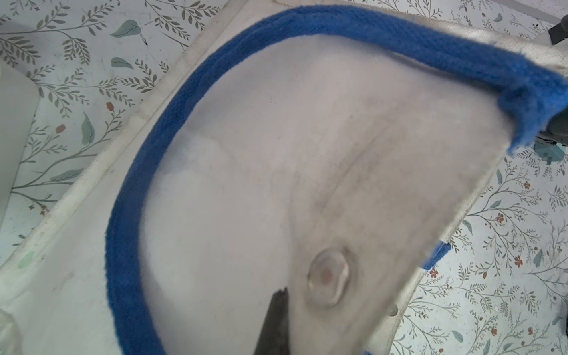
(1) From the camera, how far is the surface at (519, 312)? Reply in plain English.
Solution: Maybe 0.437 metres.
(2) Depth to the surface at (63, 133), please. Reply in plain English.
Solution: 0.288 metres, roughly.
(3) Relative to the camera, is the surface at (550, 177) farther off than the surface at (19, 123)? Reply YES or NO.
Solution: YES.
